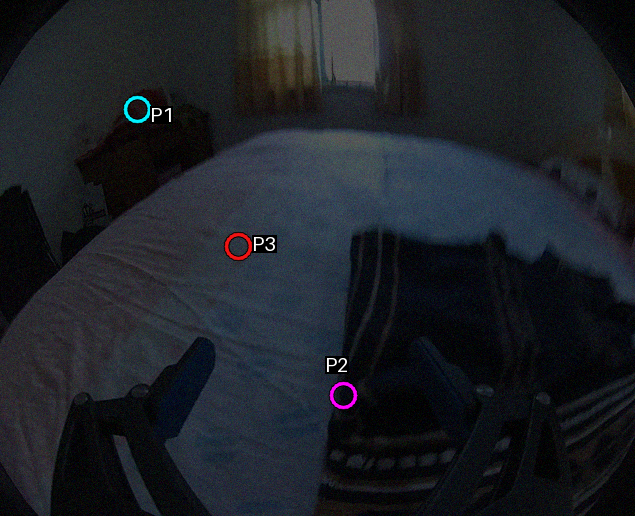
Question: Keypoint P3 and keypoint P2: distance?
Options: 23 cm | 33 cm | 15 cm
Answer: 23 cm

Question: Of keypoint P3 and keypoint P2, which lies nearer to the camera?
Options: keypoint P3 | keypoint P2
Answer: keypoint P2

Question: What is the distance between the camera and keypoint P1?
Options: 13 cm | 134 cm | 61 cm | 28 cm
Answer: 134 cm

